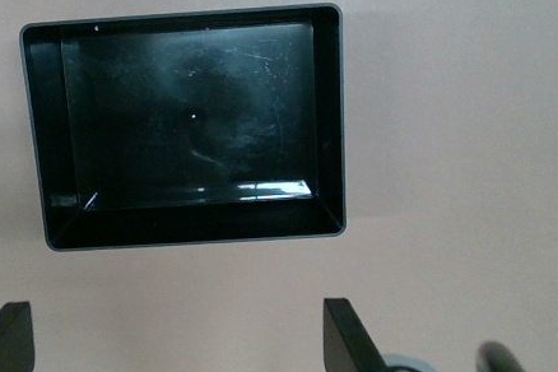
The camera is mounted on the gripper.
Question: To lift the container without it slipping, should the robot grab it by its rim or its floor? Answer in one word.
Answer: Rim

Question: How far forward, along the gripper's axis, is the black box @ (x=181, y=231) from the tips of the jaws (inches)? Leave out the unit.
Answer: 14.2

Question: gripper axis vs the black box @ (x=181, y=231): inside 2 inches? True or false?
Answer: false

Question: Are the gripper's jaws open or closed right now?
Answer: They are open

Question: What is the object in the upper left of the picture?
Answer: An empty black tray

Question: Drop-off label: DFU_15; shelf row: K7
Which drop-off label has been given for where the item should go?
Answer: The drop-off label is DFU_15.

